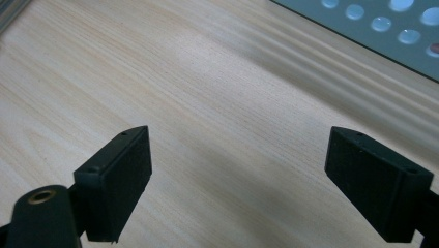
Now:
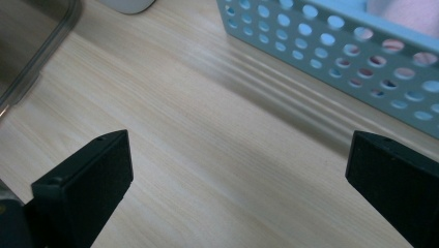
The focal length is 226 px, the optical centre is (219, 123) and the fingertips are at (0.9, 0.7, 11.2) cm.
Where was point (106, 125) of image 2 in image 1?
[96, 118]
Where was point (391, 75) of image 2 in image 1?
out of view
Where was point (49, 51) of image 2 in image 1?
[10, 13]
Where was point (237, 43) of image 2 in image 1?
[280, 12]
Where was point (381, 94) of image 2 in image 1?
out of view
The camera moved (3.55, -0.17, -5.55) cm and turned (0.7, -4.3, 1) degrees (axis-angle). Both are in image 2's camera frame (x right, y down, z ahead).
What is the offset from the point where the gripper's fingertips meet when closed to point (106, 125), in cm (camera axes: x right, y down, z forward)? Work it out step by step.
Same point in image 1: (96, 118)
Lens distortion: small
Corrected for the turn = (96, 118) rotated by (-0.7, 4.3, -1) degrees = (117, 123)
Parallax in x = 117 − 106 = 11 px
Pixels from centre = 117 − 219 = -102 px
Depth = (focal length × move right − pixels from centre × move ahead) / parallax = (226 × 3.55 − (-102) × (-5.55)) / 11 = (802.3 − 566.1) / 11 = 236.2 / 11 = 21.5 cm
Right of the camera = (x − centre x) × depth / focal length = (106 − 219) × 21.5 / 226 = -10.8 cm
Down from the camera = (y − centre y) × depth / focal length = (125 − 123) × 21.5 / 226 = 0.2 cm
From the fingertips = (right, down, depth) − fingertips = (-10.8, 0.2, 21.5) − (0.9, 0.7, 11.2) = (-11.7, -0.5, 10.3) cm
If I closed now, would that point be between the fingertips? no
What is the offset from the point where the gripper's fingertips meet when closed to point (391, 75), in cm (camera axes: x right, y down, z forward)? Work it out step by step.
Same point in image 1: out of view, so can't triangulate
Depth by eye ≈ 13.0 cm
Right of the camera ≈ 10.1 cm
Down from the camera ≈ -2.8 cm
From the fingertips = (right, down, depth) − fingertips = (10.1, -2.8, 13.0) − (0.9, 0.7, 11.2) = (9.2, -3.5, 1.8) cm
If I closed now, would that point be between the fingertips? no
